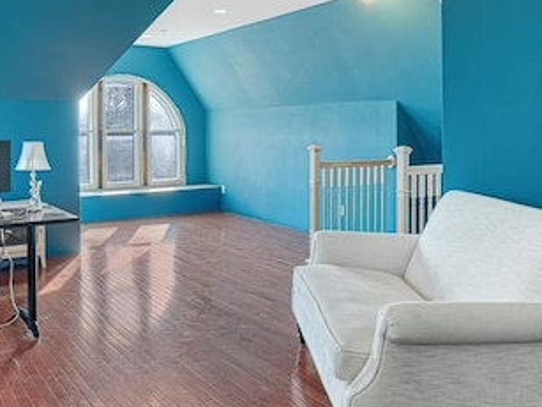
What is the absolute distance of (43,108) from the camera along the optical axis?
550 centimetres

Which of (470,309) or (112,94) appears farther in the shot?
(112,94)

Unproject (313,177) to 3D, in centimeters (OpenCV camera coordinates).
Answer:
(33, -25, 506)

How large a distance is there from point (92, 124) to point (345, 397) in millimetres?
6864

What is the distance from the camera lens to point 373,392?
2250mm

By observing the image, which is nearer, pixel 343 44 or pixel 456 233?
pixel 456 233

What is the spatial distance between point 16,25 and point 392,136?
422cm

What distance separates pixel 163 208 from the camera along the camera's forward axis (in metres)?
8.59

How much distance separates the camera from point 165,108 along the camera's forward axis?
29.7ft

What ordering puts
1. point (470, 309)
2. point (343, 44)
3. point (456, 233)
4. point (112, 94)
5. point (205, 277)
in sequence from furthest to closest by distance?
point (112, 94), point (343, 44), point (205, 277), point (456, 233), point (470, 309)

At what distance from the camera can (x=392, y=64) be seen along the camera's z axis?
246 inches

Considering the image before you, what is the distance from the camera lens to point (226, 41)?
749cm

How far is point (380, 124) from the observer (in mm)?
6882

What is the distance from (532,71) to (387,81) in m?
3.30

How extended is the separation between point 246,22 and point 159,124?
285 centimetres

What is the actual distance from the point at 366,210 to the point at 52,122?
3.53 m

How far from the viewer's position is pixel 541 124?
3.30m

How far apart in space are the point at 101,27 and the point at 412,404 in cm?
425

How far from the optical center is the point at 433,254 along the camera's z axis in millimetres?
3269

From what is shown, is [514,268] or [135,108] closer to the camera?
[514,268]

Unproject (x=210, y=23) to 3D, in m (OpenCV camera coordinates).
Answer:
(-0.73, -2.22, 6.83)

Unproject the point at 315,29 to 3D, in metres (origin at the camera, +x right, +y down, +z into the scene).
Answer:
(0.47, -1.95, 6.35)

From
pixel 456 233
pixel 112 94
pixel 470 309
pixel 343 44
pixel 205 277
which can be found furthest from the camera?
pixel 112 94
